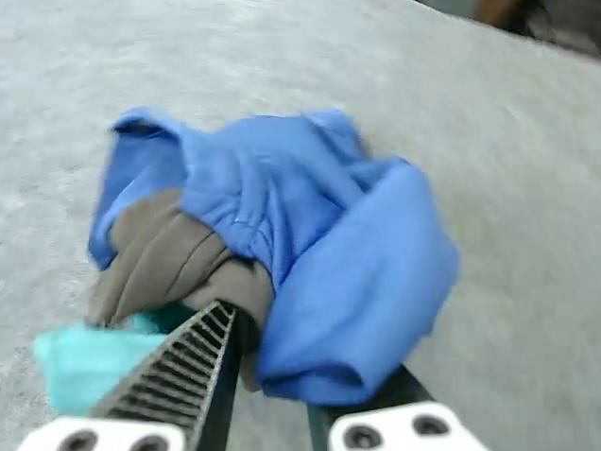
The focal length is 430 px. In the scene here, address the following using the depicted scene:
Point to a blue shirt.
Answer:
(319,244)

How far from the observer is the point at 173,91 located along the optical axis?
381mm

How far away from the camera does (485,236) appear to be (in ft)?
1.130

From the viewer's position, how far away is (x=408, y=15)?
15.67 inches

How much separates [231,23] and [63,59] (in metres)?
0.158

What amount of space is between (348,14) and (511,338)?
0.309 metres

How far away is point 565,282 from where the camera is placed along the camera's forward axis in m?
0.335

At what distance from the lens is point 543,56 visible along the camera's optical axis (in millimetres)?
387

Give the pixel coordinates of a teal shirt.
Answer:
(78, 361)

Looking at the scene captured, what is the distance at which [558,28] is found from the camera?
1.294 m

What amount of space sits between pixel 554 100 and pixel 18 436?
50.4cm

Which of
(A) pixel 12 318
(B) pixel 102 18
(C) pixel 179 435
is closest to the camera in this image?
(C) pixel 179 435

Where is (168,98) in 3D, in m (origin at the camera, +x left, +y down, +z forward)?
(0.117, -0.112, 0.379)

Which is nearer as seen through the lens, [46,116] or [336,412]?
[336,412]

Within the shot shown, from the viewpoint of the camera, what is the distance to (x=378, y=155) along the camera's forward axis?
0.363 m

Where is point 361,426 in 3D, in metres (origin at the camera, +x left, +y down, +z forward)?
(-0.010, 0.035, 0.075)

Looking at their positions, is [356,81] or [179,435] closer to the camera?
[179,435]

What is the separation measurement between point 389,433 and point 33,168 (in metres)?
0.389

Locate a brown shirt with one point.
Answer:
(163,257)

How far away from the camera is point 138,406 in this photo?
82mm
